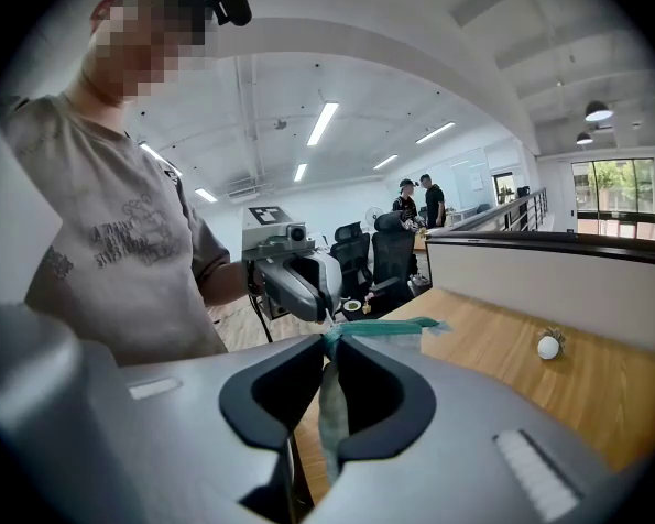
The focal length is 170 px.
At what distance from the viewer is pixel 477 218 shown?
0.944 m

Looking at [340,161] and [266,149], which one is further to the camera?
[340,161]

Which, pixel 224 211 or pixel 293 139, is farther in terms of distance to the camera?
pixel 224 211

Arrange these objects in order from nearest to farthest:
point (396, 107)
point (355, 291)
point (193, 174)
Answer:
point (355, 291) < point (396, 107) < point (193, 174)

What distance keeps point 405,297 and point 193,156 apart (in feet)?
16.136

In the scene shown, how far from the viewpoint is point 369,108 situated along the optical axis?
297.8 centimetres

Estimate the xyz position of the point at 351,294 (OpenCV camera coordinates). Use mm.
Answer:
(266, 360, 1804)

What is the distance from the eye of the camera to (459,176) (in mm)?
3771

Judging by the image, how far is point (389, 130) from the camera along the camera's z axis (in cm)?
410.6

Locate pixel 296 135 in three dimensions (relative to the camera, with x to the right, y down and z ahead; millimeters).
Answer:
(-821, -3229, 3610)

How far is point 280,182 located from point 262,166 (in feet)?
3.131

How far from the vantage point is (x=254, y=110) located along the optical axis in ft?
6.949

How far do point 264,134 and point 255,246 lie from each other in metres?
4.372

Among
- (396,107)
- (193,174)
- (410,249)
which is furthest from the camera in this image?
(193,174)

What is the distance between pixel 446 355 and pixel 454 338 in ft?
0.263

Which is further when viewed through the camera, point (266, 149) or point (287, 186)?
point (287, 186)

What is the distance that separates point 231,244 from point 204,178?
2238mm

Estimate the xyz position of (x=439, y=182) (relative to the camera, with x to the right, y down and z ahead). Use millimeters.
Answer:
(3618, -2577, 4385)

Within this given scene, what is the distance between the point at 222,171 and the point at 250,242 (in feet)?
17.851

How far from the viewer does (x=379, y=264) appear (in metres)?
1.548

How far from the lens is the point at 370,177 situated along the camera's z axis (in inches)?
243.17

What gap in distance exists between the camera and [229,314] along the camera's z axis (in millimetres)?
3322

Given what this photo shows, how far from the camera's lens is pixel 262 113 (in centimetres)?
244.0
